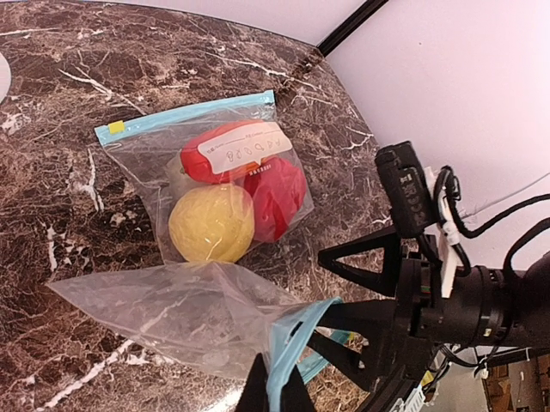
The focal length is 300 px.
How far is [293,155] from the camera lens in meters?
0.30

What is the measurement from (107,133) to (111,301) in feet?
0.46

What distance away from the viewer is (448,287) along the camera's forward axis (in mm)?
157

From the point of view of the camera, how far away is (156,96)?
33.9 cm

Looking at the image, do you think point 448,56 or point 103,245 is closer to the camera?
point 103,245

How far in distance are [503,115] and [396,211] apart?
60.5cm

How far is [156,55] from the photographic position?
36.7 centimetres

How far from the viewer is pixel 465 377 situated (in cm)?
52.8

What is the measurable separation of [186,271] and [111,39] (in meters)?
0.34

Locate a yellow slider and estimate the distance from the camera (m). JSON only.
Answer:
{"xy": [116, 128], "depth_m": 0.221}

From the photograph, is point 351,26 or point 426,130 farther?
point 351,26

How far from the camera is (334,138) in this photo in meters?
0.55

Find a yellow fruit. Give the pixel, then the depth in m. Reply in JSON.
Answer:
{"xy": [210, 223], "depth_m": 0.234}

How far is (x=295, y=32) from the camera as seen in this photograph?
68.1 centimetres

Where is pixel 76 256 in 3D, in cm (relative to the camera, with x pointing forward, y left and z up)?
(21.8, 16.6, -4.3)

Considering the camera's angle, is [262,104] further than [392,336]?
Yes

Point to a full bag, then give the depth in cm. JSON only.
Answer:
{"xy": [216, 184], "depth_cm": 24.7}

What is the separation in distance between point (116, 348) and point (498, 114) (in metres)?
0.79

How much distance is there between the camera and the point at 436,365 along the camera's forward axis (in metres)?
0.45

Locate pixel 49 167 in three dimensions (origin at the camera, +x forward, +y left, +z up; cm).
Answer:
(22.8, 20.9, 3.8)

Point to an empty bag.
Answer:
[181,313]
